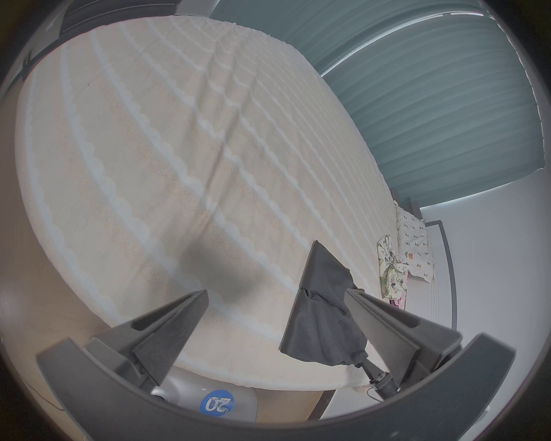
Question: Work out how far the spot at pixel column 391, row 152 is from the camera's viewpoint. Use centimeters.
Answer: 117.0 cm

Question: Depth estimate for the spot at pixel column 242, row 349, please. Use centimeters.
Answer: 14.6 cm

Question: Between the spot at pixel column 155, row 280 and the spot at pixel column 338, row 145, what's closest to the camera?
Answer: the spot at pixel column 155, row 280

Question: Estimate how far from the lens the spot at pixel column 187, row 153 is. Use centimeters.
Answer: 15.7 cm

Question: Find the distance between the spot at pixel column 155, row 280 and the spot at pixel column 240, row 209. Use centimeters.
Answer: 12.7 cm

